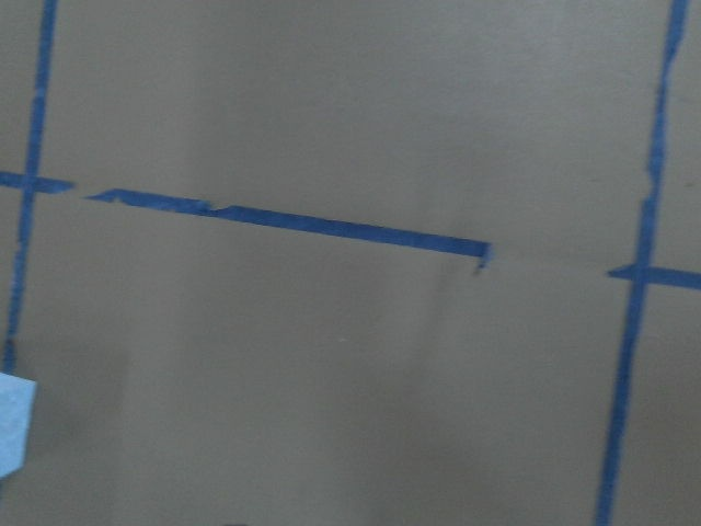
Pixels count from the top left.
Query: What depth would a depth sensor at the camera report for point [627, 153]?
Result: Close to 315 mm.
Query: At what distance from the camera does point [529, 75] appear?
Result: Close to 320 mm.
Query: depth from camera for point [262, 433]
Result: It's roughly 338 mm from the lens.
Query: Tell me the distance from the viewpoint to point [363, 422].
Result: Close to 333 mm.
